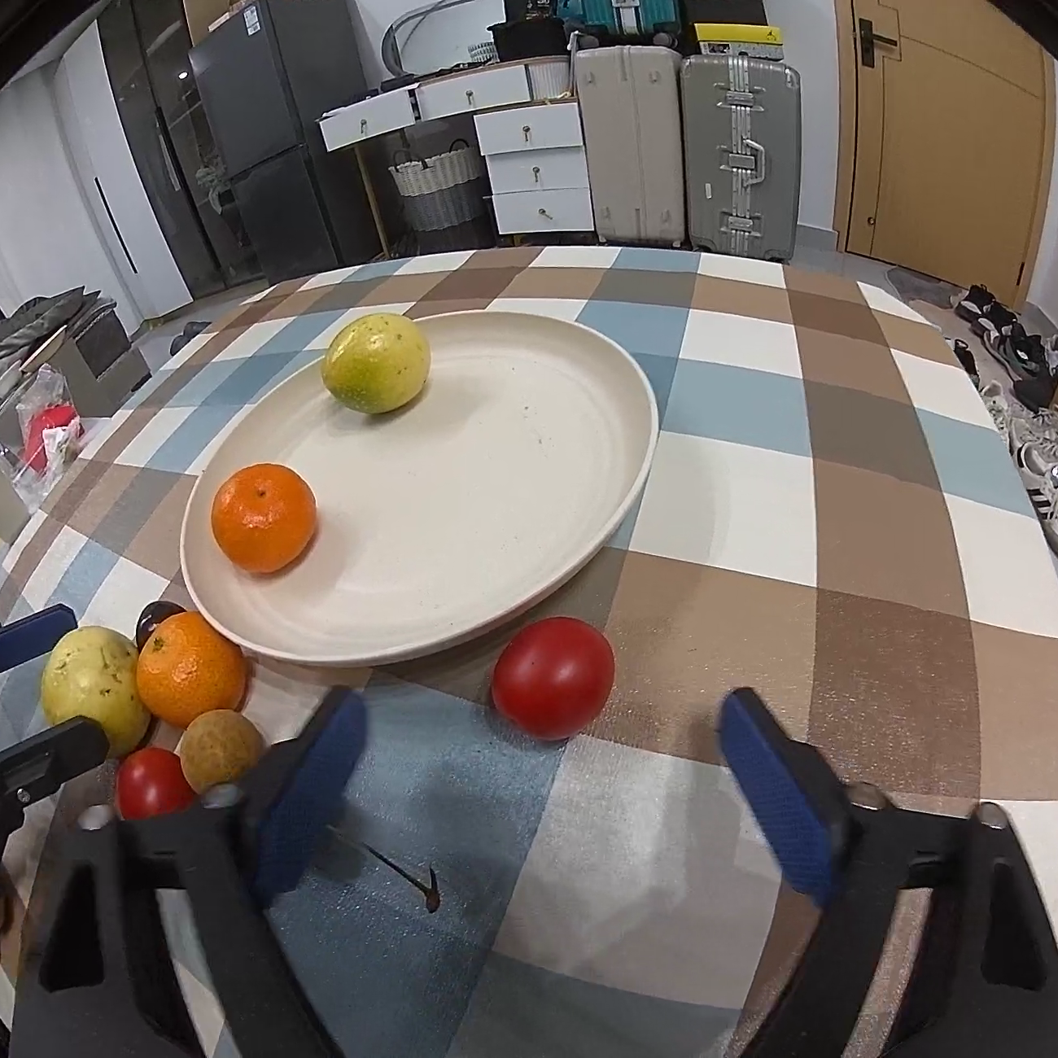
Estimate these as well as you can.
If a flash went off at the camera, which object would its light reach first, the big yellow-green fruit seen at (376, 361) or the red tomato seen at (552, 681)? the red tomato
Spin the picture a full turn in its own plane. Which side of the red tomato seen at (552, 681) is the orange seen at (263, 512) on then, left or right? left
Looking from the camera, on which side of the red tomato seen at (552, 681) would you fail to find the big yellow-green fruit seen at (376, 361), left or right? right
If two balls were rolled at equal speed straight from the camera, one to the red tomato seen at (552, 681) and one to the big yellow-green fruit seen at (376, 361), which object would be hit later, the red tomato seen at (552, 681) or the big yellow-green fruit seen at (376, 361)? the big yellow-green fruit
